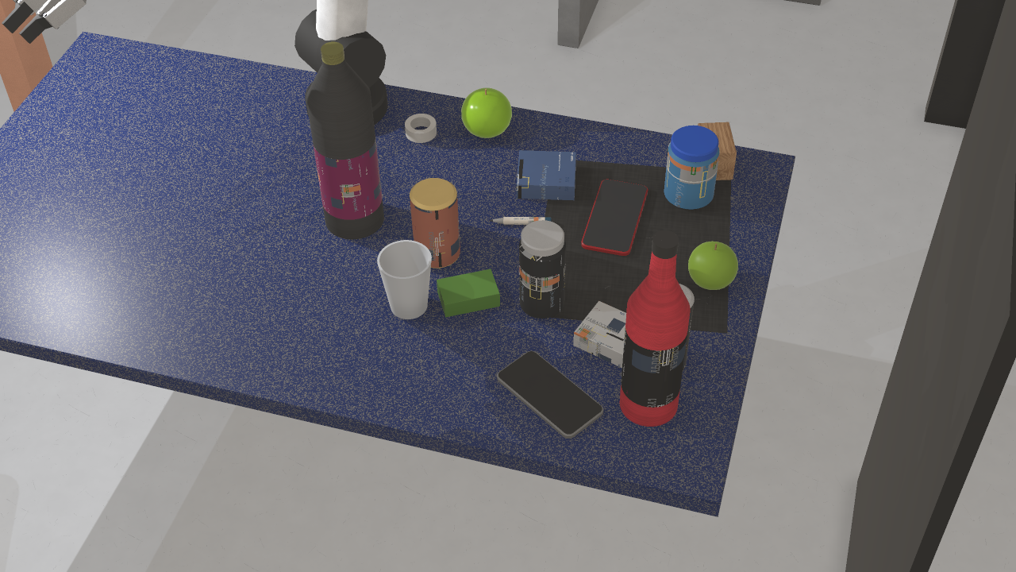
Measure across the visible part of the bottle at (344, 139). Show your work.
Physical size ≈ 8.6 cm
Endpoints: (312, 144), (375, 136)
Size in the image = √((375 − 312)² + (144 − 136)²) = 64 px
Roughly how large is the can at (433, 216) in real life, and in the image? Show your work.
Physical size ≈ 13.3 cm
Endpoints: (431, 178), (438, 268)
Size in the image = √((438 − 431)² + (268 − 178)²) = 90 px
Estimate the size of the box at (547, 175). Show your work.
Physical size ≈ 8.6 cm
Endpoints: (518, 174), (575, 176)
Size in the image = √((575 − 518)² + (176 − 174)²) = 57 px
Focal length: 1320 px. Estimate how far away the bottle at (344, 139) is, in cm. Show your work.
Depth = focal length × physical size ÷ size in the image = 1320 × 8.6 ÷ 64 = 177.4 cm
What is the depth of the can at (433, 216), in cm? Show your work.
Depth = focal length × physical size ÷ size in the image = 1320 × 13.3 ÷ 90 = 195.1 cm
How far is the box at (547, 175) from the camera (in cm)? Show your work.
Depth = focal length × physical size ÷ size in the image = 1320 × 8.6 ÷ 57 = 199.2 cm
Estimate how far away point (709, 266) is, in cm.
182.5
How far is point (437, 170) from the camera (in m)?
2.05
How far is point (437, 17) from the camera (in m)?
3.69
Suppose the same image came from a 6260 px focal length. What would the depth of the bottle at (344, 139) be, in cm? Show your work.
Depth = focal length × physical size ÷ size in the image = 6260 × 8.6 ÷ 64 = 841.2 cm
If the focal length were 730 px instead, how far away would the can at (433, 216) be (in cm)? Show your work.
Depth = focal length × physical size ÷ size in the image = 730 × 13.3 ÷ 90 = 107.9 cm
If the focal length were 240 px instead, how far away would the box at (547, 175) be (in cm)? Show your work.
Depth = focal length × physical size ÷ size in the image = 240 × 8.6 ÷ 57 = 36.2 cm
